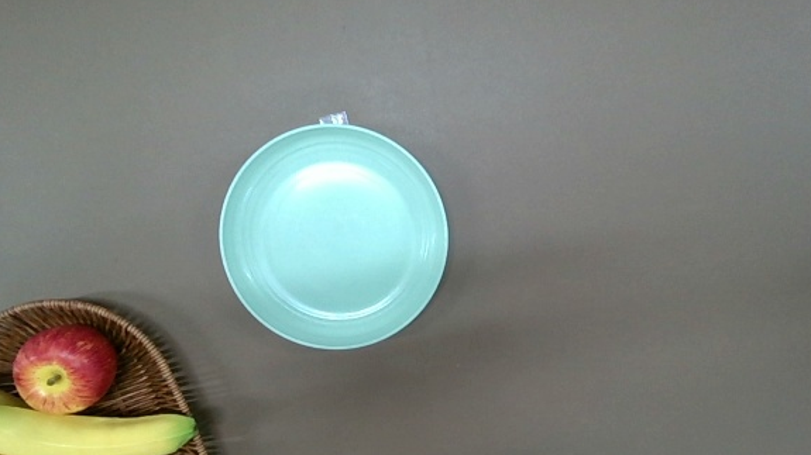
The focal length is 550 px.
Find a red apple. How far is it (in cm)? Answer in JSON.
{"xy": [64, 366], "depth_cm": 44.4}
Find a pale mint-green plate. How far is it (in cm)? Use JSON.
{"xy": [334, 235], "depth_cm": 49.2}
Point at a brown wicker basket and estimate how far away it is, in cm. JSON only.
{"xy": [150, 364], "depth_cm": 49.6}
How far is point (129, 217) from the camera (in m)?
0.492
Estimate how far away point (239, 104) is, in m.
0.476
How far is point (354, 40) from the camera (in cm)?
46.8
